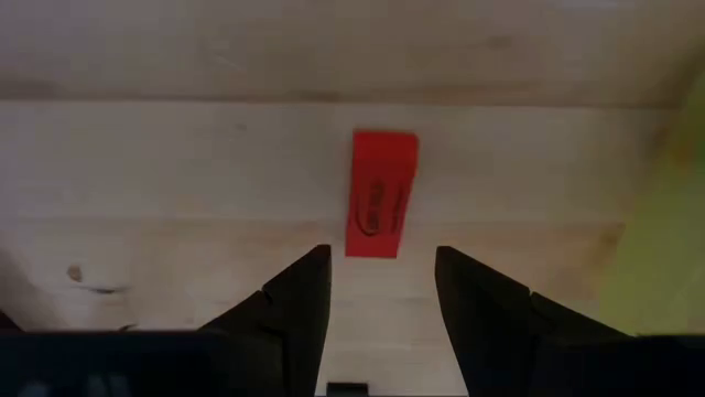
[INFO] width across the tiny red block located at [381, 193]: 0.8 inches
